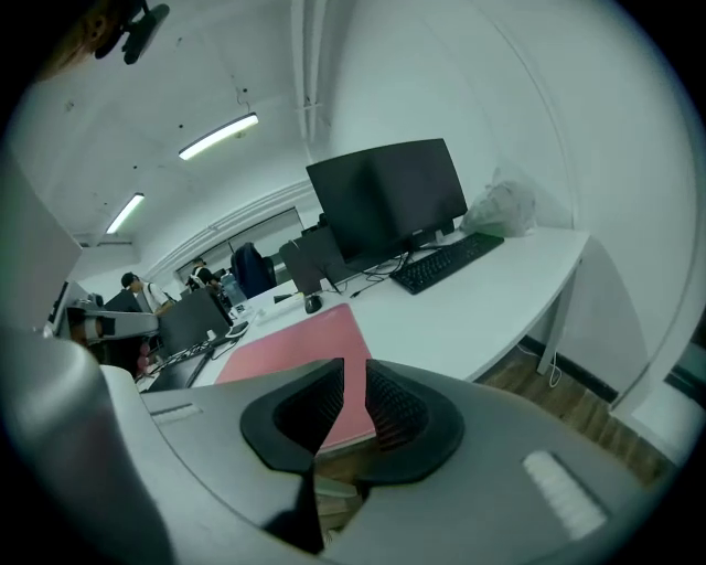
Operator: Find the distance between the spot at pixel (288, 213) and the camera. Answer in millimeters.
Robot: 3431 millimeters
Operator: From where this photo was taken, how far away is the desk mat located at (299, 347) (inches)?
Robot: 15.6 inches
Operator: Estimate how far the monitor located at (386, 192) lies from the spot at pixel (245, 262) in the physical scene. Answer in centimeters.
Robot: 141.1 centimeters
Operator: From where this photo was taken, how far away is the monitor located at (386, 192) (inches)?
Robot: 21.6 inches
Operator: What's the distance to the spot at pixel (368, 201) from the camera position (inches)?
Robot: 21.3 inches
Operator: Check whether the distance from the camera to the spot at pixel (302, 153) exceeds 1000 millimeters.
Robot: yes
